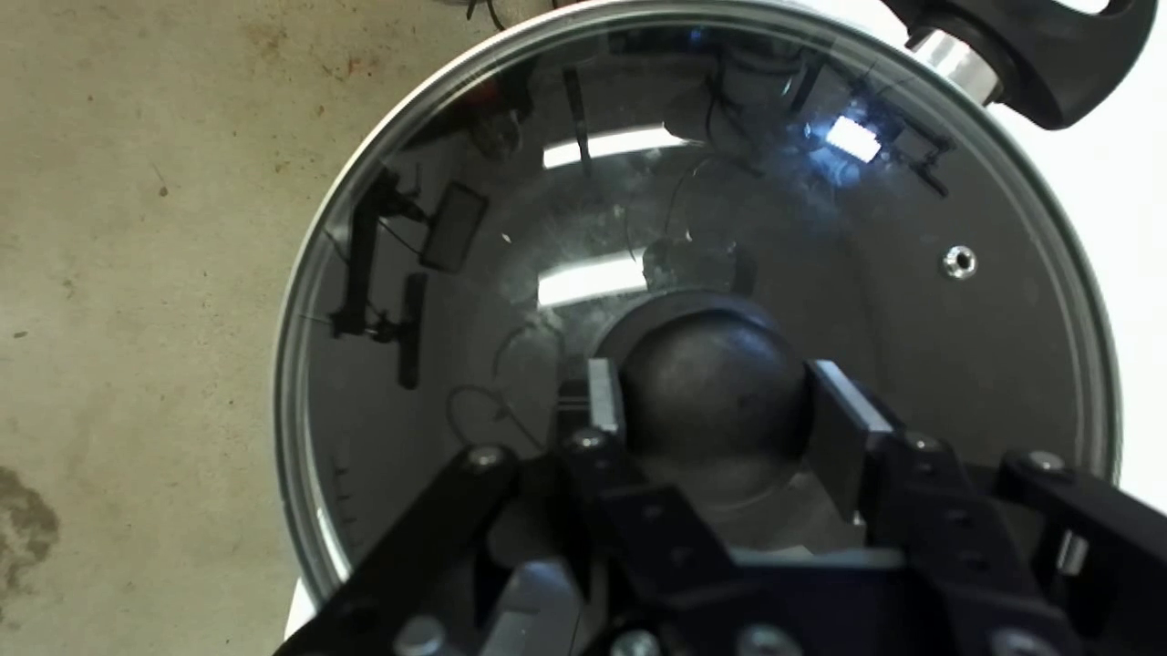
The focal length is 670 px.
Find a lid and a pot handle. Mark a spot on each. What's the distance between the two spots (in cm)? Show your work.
Lid: at (658, 148), depth ≈ 23.9 cm
Pot handle: at (1059, 51), depth ≈ 20.6 cm
Offset in the image plane ≈ 12.2 cm
Depth offset = 23.9 - 20.6 = 3.3 cm
Distance = √(offset in the image plane² + depth offset²) = √(12.2² + 3.3²) = 12.6 cm
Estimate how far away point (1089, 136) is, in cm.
31.8
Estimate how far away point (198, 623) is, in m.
1.05
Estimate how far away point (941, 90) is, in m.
0.21
